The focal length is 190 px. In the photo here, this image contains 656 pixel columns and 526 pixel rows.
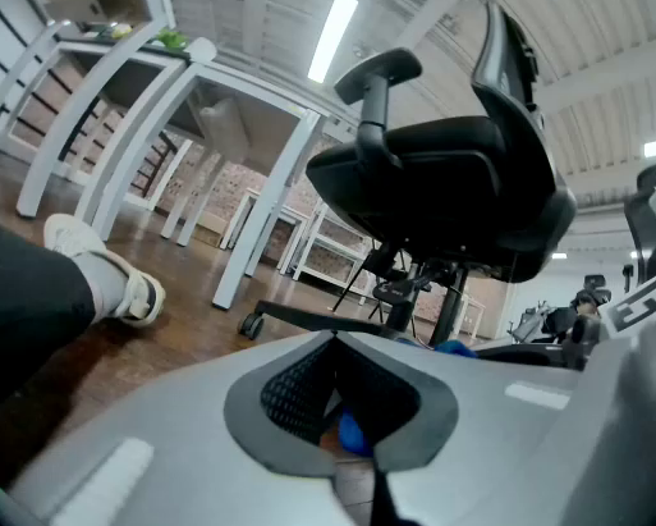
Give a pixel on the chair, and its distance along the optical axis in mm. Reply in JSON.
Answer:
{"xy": [436, 186], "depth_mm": 257}

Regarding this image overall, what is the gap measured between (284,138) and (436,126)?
726mm

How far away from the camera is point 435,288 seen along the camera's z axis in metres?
3.569

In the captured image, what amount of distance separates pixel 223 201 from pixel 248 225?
241.9cm

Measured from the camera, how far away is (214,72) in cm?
44.5

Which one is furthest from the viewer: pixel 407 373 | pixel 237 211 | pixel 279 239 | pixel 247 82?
pixel 279 239

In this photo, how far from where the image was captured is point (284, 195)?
4.187 ft

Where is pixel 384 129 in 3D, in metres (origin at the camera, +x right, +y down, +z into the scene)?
(0.090, -0.209, 0.254)

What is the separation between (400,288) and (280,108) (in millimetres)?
704

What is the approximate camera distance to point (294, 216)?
2.301 m

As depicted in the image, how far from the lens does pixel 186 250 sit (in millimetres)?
1084

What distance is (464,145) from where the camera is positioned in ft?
0.624

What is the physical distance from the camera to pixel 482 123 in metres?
0.171

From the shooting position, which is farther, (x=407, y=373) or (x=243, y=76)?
(x=243, y=76)

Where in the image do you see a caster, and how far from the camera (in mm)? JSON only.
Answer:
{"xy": [252, 325], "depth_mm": 455}

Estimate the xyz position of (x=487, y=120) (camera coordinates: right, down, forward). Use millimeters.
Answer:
(217, -183, 168)

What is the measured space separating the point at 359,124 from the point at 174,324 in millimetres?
532

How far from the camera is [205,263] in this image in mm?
1031

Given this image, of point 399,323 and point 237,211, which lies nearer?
point 399,323
